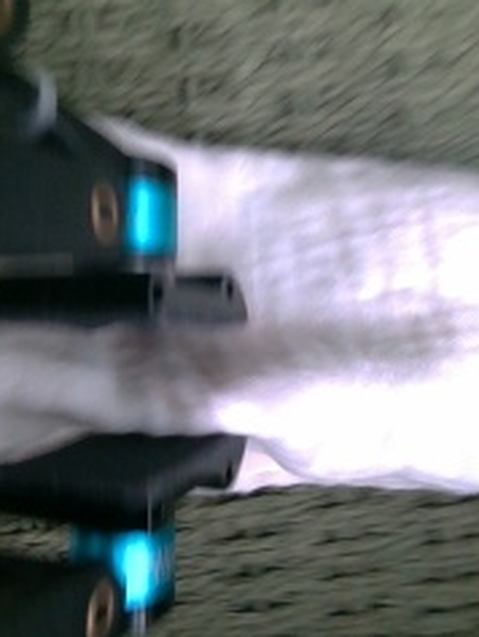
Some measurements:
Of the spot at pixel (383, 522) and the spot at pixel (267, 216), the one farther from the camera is the spot at pixel (383, 522).
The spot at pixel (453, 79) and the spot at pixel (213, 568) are 5 in apart.
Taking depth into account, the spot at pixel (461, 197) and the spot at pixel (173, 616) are 5 in apart.
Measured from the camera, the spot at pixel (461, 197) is 4 in away.
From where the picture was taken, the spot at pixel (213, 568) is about 5 in away.
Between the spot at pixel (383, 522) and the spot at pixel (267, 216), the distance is 3 in.
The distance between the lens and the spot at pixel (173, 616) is 5 in.
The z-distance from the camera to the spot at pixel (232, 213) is 4 in.
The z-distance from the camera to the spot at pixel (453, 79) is 5 in.
